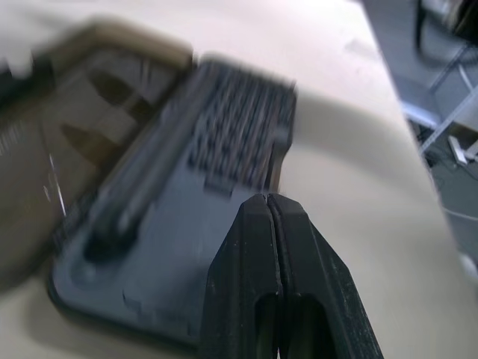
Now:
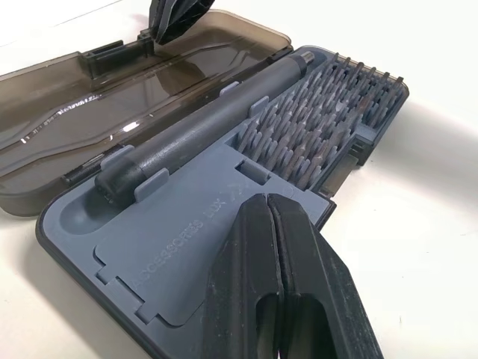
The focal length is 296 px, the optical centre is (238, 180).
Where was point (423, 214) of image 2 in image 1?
hidden
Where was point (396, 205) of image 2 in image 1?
hidden
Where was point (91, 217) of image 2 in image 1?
moved
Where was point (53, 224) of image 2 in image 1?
moved
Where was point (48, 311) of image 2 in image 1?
out of view
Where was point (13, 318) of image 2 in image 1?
out of view
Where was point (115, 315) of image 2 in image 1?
on the gripper
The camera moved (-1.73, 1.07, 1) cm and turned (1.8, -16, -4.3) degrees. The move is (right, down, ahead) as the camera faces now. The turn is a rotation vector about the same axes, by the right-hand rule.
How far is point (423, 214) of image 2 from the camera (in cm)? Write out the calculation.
In image 1: hidden, so can't triangulate
Estimated depth: about 14.6 cm
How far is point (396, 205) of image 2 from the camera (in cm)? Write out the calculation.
In image 1: hidden, so can't triangulate
Estimated depth: about 14.7 cm
